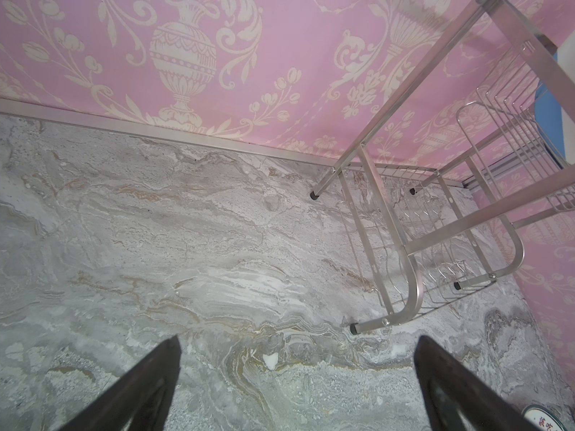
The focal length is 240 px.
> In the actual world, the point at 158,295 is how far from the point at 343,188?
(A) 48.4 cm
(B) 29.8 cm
(B)
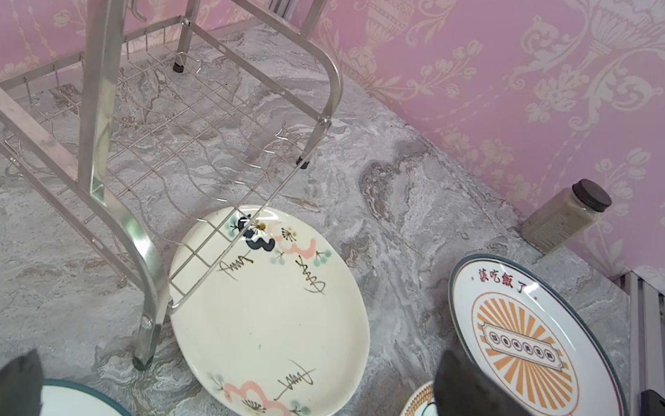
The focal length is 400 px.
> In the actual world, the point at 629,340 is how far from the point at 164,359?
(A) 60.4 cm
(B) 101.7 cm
(A)
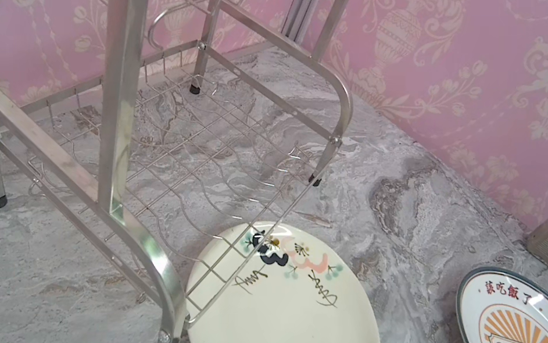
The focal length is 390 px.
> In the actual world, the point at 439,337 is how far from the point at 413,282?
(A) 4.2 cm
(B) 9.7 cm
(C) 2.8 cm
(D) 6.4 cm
(D)
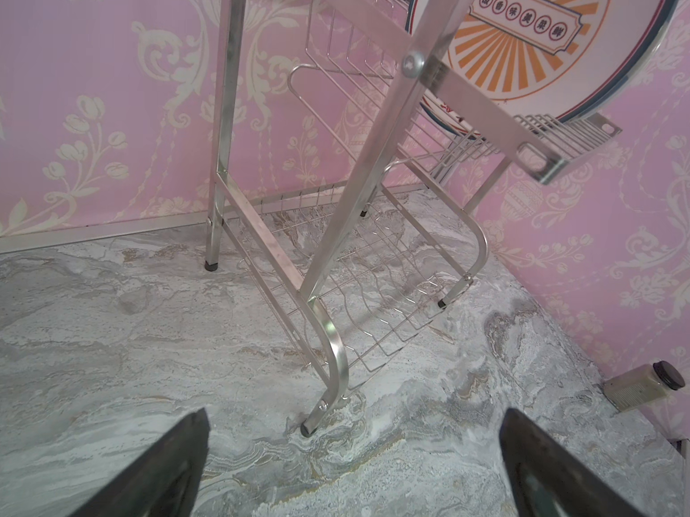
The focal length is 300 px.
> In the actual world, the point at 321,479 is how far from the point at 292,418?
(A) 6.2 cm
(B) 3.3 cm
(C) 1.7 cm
(A)
